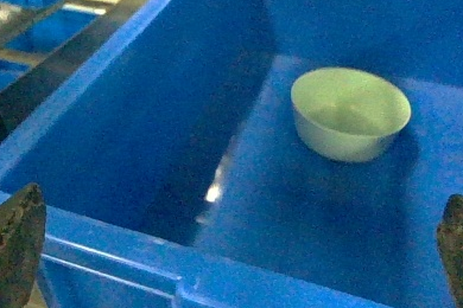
What forward distance along the tool axis separates the fingertips from the deep blue crate in cm? No need to be exact. Number only.
Answer: 4
Sideways and up-down adjustment to point the claw at the deep blue crate in cm? No need to be exact. Number only. Use signs: + is left and up.
Answer: (+1, -8)
